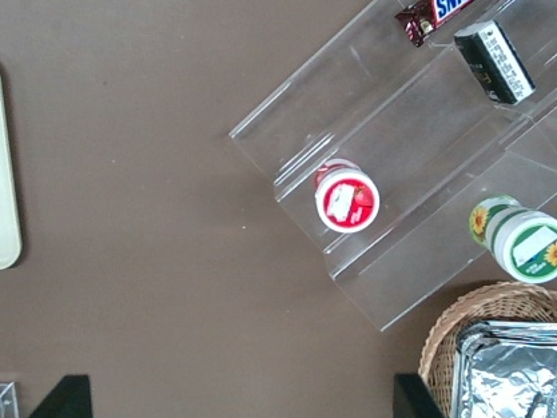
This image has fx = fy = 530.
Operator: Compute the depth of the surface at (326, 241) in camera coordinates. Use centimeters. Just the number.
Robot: 58.2
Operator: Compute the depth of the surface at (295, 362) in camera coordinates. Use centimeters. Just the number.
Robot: 66.4
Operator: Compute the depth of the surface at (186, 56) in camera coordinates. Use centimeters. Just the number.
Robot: 56.7
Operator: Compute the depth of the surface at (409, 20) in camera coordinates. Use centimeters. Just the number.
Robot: 49.5
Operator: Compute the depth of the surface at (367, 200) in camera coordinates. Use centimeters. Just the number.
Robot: 41.4
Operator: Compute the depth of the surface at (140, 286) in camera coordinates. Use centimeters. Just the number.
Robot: 64.2
